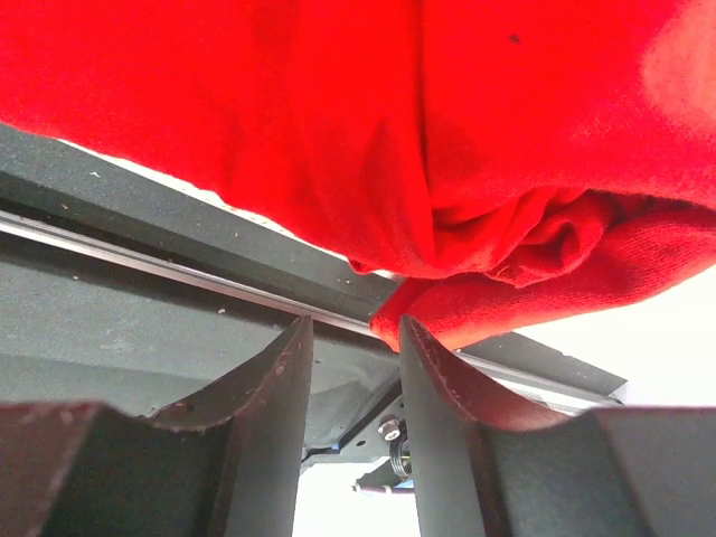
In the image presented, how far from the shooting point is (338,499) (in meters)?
0.336

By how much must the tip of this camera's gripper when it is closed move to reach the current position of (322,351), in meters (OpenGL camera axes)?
(-0.015, -0.018, -0.049)

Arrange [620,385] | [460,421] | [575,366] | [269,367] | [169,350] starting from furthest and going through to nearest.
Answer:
[620,385] → [575,366] → [169,350] → [269,367] → [460,421]

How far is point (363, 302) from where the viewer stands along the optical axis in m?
0.213

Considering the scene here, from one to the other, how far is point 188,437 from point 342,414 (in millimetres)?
210

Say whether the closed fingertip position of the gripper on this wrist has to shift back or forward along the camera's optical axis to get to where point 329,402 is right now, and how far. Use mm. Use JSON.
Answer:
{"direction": "forward", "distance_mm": 79}

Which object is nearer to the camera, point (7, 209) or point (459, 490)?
point (459, 490)

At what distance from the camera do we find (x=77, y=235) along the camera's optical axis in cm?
13.8

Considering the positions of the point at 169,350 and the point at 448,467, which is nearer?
the point at 448,467

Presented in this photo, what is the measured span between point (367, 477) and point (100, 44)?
1.067 ft

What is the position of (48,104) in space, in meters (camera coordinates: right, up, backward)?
(-0.070, 0.038, -0.097)

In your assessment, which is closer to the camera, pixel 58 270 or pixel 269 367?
pixel 269 367

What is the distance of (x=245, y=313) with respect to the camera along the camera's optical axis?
0.172 m

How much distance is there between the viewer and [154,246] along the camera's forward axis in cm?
15.3

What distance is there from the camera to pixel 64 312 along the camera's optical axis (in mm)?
137

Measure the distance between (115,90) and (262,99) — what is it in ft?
0.112

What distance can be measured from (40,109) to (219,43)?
0.140ft

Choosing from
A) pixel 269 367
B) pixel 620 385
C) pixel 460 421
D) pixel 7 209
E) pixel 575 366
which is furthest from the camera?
pixel 620 385

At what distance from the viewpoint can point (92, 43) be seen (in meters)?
0.093

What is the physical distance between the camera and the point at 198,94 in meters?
0.108

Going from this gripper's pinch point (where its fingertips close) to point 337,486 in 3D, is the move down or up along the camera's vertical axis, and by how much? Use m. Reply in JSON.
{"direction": "down", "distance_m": 0.136}

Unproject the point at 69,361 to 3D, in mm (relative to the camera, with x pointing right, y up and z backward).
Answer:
(-101, -30, -150)

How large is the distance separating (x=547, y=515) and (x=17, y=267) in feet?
0.466

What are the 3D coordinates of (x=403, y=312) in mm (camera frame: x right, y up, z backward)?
(18, -16, -178)

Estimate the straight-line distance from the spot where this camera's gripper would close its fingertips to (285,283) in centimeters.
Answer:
5.1

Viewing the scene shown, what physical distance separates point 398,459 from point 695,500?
270mm

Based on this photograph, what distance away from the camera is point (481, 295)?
164 mm
